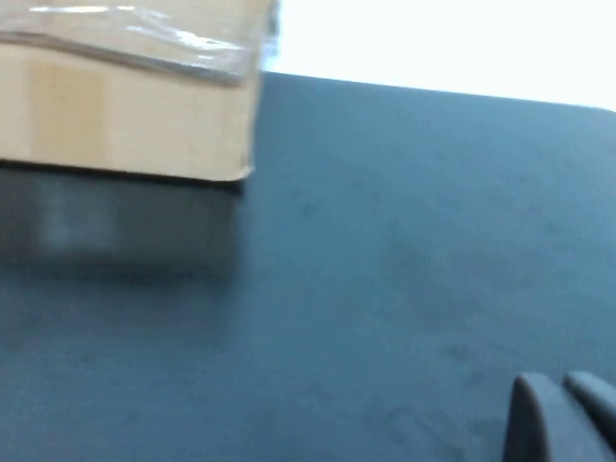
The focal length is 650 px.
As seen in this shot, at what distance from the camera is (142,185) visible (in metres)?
0.473

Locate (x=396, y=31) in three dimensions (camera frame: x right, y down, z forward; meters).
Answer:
(0.086, -0.192, 0.640)

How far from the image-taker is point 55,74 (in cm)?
41.7

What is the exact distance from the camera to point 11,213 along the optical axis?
42.8 cm

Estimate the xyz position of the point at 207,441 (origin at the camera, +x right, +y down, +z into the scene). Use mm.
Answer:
(-52, 109, 337)

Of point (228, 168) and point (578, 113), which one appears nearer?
point (228, 168)

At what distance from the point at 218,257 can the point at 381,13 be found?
1.058ft

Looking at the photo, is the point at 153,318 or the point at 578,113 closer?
the point at 153,318

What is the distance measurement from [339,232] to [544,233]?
170mm

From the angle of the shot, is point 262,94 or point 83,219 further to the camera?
point 262,94

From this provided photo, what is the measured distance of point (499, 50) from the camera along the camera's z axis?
66.0 cm

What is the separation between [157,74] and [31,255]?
0.138 m

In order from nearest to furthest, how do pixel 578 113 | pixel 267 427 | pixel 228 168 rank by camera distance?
1. pixel 267 427
2. pixel 228 168
3. pixel 578 113

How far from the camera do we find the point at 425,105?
63.7 cm

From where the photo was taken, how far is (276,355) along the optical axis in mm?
384

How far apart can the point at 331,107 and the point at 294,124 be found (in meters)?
0.050

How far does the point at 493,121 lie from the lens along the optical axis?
0.640 metres

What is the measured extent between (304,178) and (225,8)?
162 millimetres

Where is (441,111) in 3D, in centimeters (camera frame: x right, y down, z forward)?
(12.8, -11.5, 63.4)

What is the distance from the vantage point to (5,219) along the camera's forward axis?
1.390 feet

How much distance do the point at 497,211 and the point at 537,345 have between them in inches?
5.35

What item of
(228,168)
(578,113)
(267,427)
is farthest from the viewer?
(578,113)

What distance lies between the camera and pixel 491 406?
386mm
